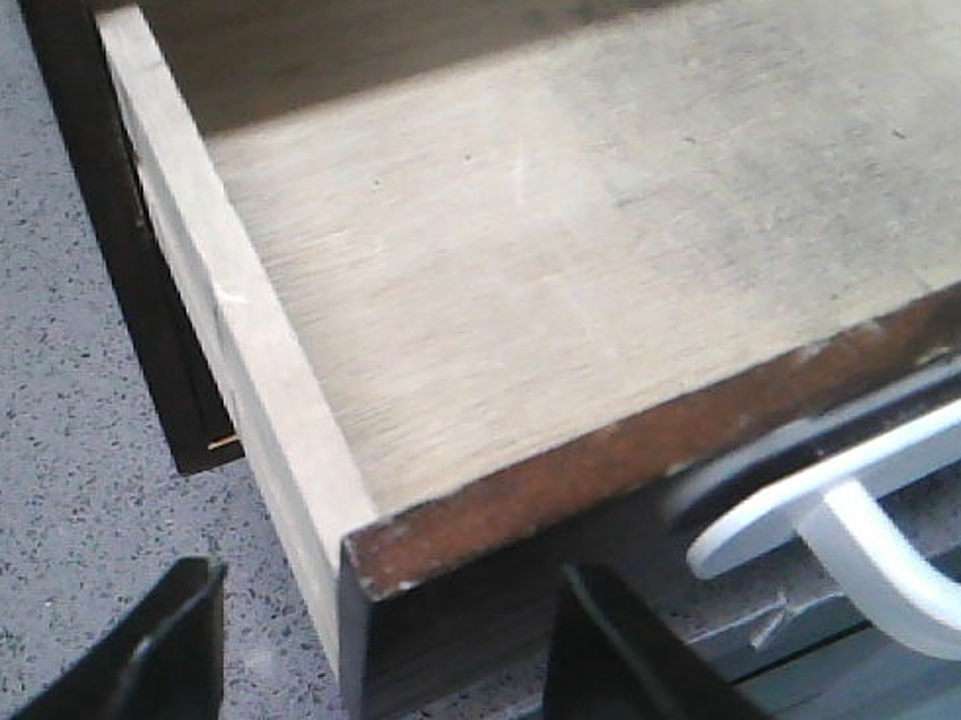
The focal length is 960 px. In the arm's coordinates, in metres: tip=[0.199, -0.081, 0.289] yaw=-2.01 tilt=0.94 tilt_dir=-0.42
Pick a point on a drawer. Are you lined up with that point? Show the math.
Drawer: at (536, 216)
Where the gripper would land if lowered vertically: (391, 633)
Error right in the picture ~ 0.035 m
Error up in the picture ~ 0.127 m
Picture right, in the arm's axes = (cos(yaw), sin(yaw)) = (cos(-2.01), sin(-2.01)) = (-0.425, -0.905)
Picture up, in the arm's axes = (-sin(yaw), cos(yaw)) = (0.905, -0.425)
Move = error right * picture right + error up * picture up = 0.035 * (-0.425, -0.905) + 0.127 * (0.905, -0.425) = (0.100, -0.086) m
New position = tip + move = (0.199, -0.081) + (0.100, -0.086) = (0.299, -0.167) m
Length of the move = sqrt(0.100**2 + (-0.086)**2) = 0.132 m
Lined up (within 0.02 m)? 0.132 >= 0.02, so no
